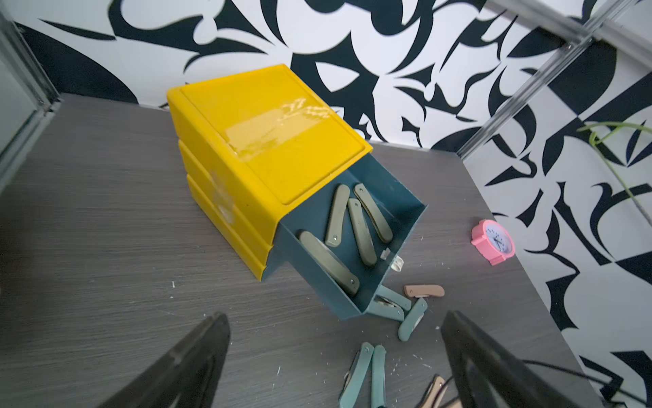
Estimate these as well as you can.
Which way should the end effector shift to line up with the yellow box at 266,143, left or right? left
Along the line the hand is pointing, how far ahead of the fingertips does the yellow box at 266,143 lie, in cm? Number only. 21
